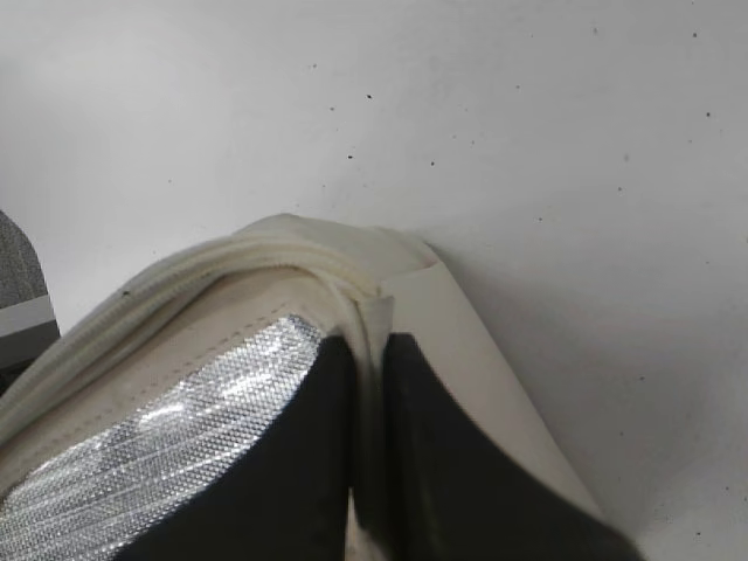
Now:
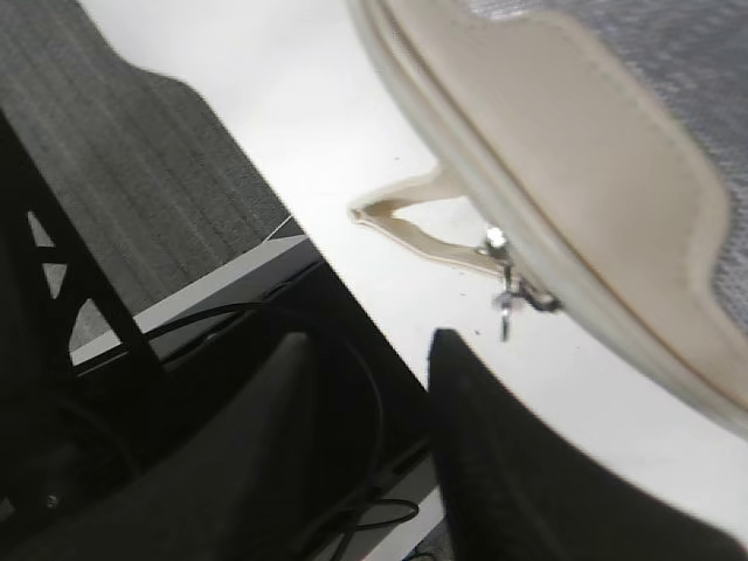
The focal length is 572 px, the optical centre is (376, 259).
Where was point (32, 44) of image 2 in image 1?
out of view
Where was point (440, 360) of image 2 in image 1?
on the gripper
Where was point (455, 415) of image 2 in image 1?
on the gripper
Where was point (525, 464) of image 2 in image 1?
on the gripper
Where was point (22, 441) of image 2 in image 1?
out of view
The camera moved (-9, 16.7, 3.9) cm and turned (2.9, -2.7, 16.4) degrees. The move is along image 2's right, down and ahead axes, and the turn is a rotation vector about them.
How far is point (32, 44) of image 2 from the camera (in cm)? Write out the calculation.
Match in image 1: out of view, so can't triangulate
Depth by eye ~ 154.9 cm
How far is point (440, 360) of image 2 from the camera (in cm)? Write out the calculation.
Match in image 1: it moves with the camera, so can't triangulate
Depth by eye ~ 10.4 cm
